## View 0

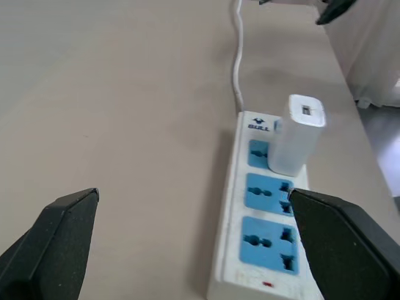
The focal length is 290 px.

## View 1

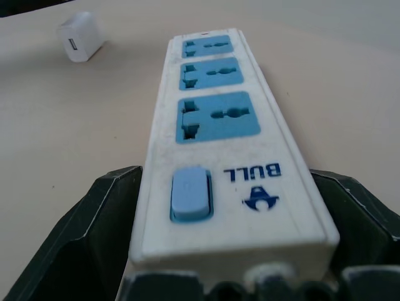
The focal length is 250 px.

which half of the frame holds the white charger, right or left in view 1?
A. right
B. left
B
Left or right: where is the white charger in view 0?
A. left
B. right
B
